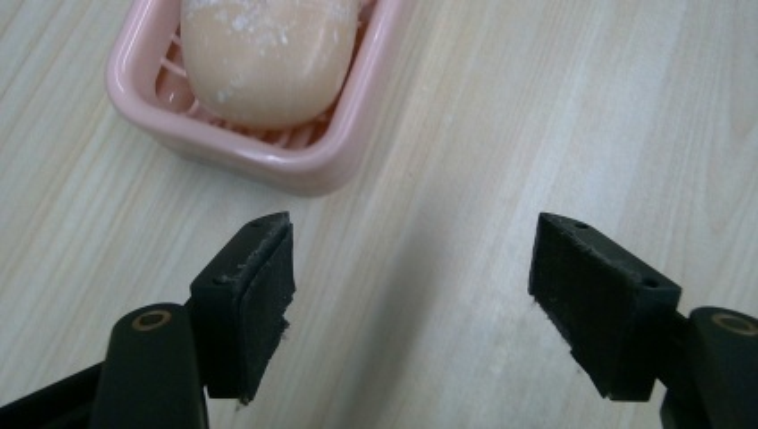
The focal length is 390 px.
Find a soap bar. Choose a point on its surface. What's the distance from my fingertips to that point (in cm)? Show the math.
Where the fingertips would meet: at (412, 240), depth ≈ 11.4 cm
Soap bar: at (267, 49), depth ≈ 11.5 cm
Ahead = object depth − fingertip depth = 11.5 − 11.4 = 0.1 cm
Right of the fingertips ≈ -4.3 cm
Down from the fingertips ≈ -5.7 cm
Straight-line distance = √(ahead² + right² + down²) = √(0.1² + (-4.3)² + (-5.7)²) = 7.1 cm
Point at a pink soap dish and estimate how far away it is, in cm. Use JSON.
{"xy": [304, 158], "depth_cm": 12.2}
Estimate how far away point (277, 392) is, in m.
0.145
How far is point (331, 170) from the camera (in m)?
0.132
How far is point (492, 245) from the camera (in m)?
0.155
